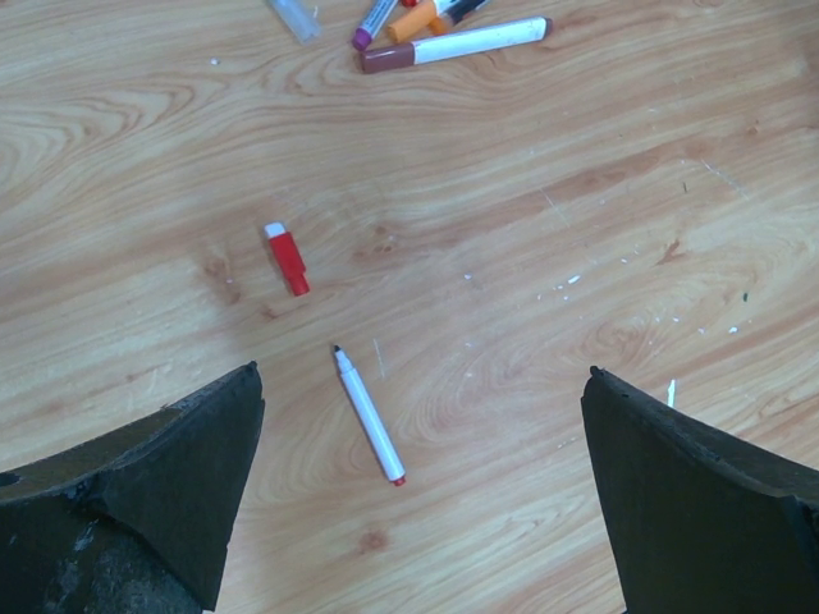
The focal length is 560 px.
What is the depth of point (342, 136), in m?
0.32
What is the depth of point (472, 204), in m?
0.33
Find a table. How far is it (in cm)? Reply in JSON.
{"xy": [422, 371], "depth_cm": 32.3}
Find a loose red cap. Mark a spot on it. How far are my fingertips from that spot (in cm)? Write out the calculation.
Where the fingertips would meet: at (423, 377), depth ≈ 14.9 cm
Loose red cap: at (287, 257), depth ≈ 29.3 cm
Forward = object depth - fingertip depth = 29.3 - 14.9 = 14.4 cm
Right of the fingertips ≈ -7.3 cm
Down from the fingertips ≈ -4.6 cm
Distance = sqrt(forward^2 + right^2 + down^2) = sqrt(14.4^2 + (-7.3)^2 + (-4.6)^2) = 16.8 cm
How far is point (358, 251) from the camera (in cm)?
31.6
